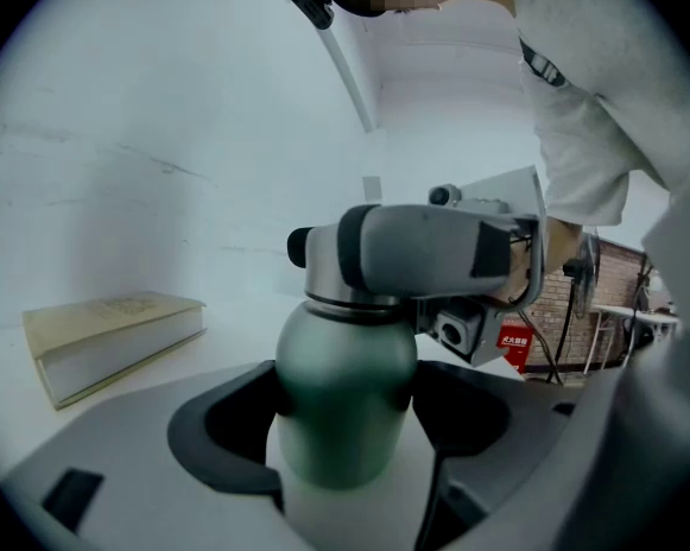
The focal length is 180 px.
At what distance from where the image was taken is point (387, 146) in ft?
5.046

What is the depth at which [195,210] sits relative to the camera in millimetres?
316

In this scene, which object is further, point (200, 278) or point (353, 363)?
point (200, 278)

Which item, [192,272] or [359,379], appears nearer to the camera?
[359,379]

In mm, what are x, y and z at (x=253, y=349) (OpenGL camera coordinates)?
(-126, -102, -222)

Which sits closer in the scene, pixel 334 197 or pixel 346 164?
pixel 334 197

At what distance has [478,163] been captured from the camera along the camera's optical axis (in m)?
1.284

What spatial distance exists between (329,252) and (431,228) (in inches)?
1.41

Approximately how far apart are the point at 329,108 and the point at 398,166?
3.110 feet

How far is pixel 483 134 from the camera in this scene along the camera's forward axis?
123.1cm

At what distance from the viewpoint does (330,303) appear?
3.40 inches

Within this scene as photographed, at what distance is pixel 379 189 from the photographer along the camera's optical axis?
1.504 m

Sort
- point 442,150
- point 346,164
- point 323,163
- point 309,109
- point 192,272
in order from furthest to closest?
1. point 442,150
2. point 346,164
3. point 323,163
4. point 309,109
5. point 192,272

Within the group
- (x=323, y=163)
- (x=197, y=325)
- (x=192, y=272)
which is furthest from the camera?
(x=323, y=163)

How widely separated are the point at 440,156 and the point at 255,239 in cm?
179.4

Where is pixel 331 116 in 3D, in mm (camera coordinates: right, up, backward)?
(-79, 908, -825)

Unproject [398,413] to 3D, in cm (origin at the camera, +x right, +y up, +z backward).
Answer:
(3.1, -8.1, -8.7)

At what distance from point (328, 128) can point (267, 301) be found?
3.064ft

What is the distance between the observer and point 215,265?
1.256 feet

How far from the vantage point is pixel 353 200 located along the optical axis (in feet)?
4.189

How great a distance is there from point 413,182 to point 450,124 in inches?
32.79

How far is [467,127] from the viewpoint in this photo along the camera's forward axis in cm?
128.5

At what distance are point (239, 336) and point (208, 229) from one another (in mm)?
272
